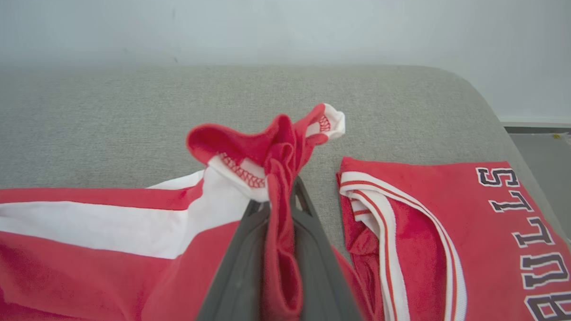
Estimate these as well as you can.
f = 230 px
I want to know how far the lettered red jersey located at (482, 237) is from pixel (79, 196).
34.7 centimetres
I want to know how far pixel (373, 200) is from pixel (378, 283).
6.4 centimetres
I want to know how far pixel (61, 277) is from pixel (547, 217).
44.8 centimetres
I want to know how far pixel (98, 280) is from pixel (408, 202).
24.7 centimetres
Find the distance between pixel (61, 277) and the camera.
16.1 centimetres
